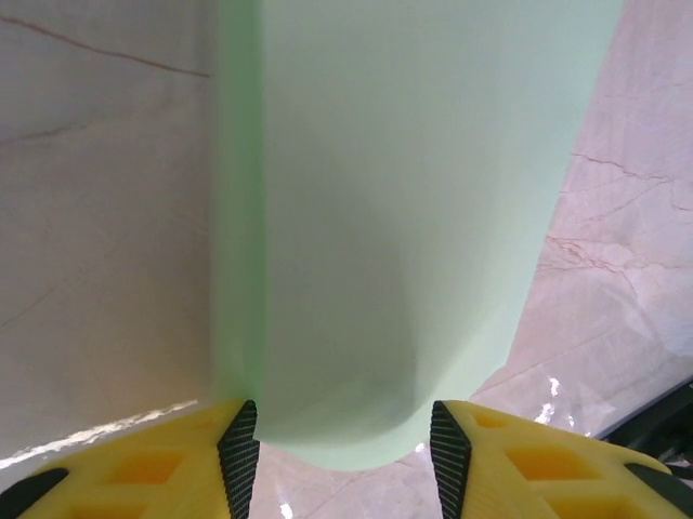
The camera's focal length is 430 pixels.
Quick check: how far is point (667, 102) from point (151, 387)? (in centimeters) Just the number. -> 16.1
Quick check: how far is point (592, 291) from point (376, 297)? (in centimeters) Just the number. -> 10.3
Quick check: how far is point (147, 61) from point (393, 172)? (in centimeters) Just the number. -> 5.0
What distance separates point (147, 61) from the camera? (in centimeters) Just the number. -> 6.1
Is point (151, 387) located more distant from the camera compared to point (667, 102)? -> no
